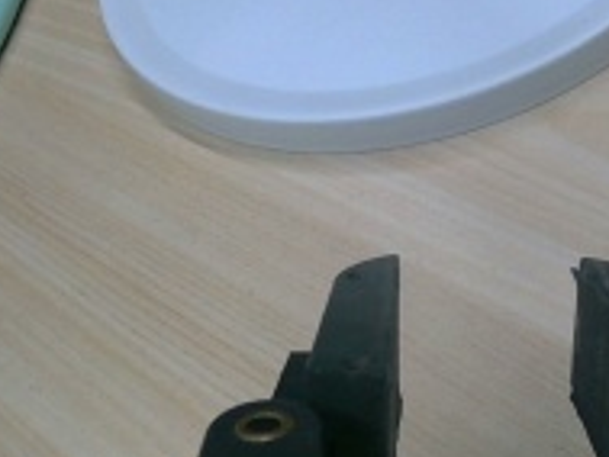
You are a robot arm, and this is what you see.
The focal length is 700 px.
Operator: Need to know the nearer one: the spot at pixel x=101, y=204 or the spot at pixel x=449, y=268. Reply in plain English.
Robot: The spot at pixel x=449, y=268 is nearer the lens.
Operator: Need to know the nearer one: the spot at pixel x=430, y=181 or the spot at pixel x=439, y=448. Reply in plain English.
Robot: The spot at pixel x=439, y=448 is nearer the lens.
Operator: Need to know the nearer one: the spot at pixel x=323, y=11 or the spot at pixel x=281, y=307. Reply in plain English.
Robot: The spot at pixel x=281, y=307 is nearer the lens.
